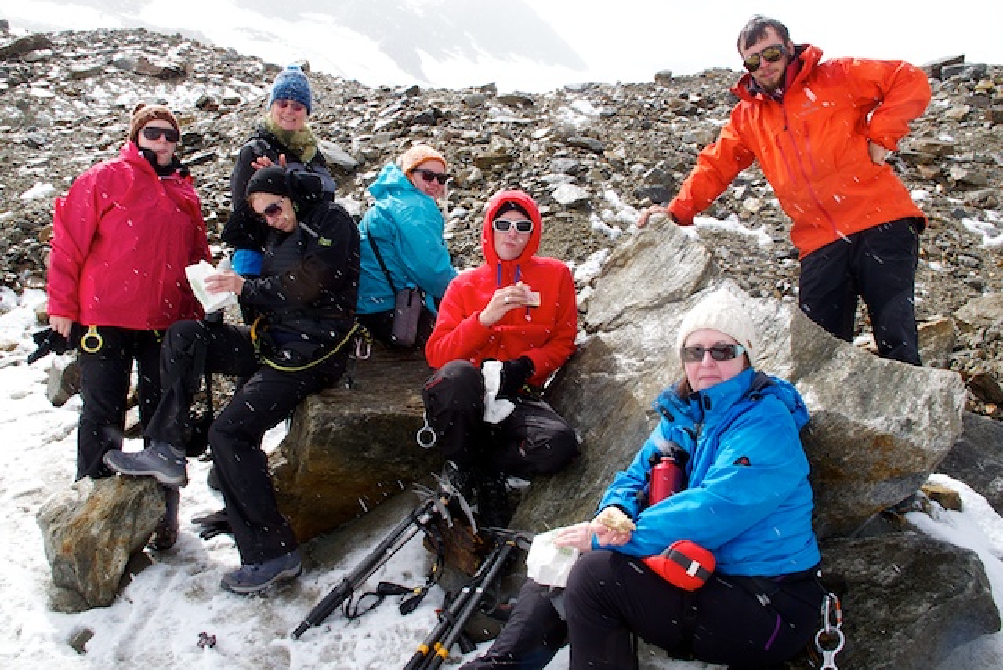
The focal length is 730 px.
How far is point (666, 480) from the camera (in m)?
4.023
